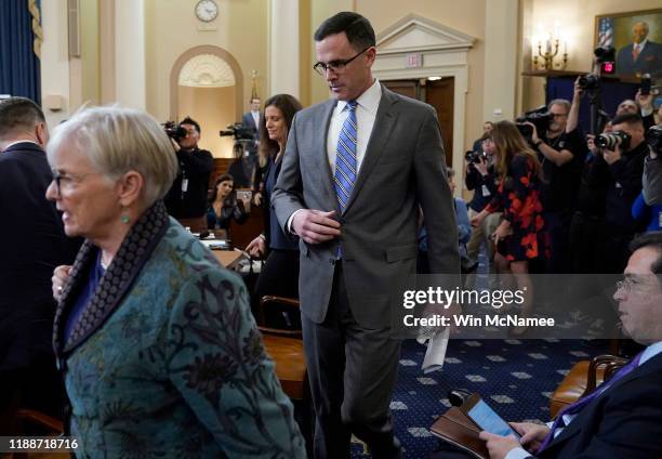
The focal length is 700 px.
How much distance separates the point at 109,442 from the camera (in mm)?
1099

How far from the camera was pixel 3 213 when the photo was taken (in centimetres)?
227

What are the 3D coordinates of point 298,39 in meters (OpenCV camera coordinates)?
(-0.52, -3.02, 11.09)

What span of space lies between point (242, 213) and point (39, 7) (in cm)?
598

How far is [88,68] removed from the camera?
9562mm

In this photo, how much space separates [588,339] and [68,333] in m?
4.20

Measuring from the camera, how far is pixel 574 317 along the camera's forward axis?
17.1ft

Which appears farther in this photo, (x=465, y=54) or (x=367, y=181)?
(x=465, y=54)

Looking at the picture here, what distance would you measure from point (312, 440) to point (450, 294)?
1.14m

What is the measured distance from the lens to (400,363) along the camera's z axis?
4234mm

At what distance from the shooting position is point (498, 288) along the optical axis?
17.5 feet

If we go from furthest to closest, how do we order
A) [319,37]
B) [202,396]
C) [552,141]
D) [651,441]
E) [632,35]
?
[632,35]
[552,141]
[319,37]
[651,441]
[202,396]

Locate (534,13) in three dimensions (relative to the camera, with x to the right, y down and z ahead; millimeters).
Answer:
(2836, -3001, 9695)

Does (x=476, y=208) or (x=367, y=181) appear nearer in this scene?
(x=367, y=181)

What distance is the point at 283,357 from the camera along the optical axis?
286cm

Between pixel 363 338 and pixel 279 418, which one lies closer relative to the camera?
pixel 279 418

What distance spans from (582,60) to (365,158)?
8.59 m

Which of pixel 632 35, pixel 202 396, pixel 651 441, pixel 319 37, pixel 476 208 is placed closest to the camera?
pixel 202 396

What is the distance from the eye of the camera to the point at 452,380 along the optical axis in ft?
12.9

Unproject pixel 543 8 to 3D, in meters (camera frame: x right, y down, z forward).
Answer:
(2.96, -3.08, 9.70)

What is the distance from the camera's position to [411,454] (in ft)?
9.55

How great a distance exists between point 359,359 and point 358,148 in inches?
25.7

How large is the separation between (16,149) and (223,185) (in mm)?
3565
